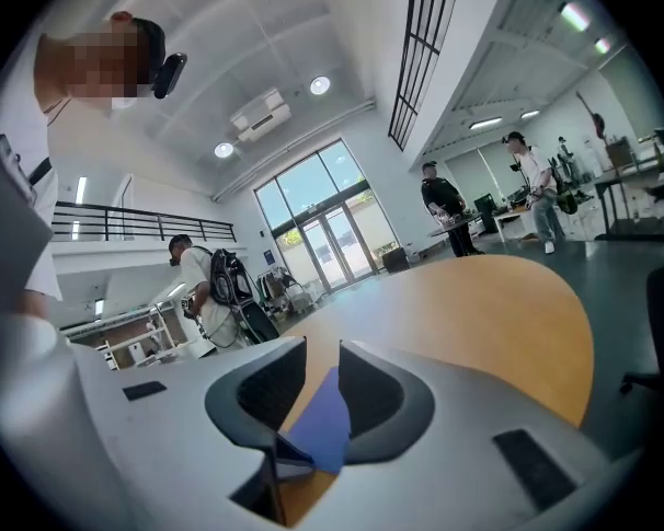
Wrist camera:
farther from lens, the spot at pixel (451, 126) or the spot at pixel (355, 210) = The spot at pixel (355, 210)
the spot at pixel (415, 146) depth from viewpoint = 2.99 m
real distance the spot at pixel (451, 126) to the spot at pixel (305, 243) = 5.00 m
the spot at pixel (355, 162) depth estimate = 4.39 m
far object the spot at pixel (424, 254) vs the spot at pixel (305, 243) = The spot at pixel (305, 243)
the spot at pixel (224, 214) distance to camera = 4.97 m
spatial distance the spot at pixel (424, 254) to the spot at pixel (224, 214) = 6.48 m
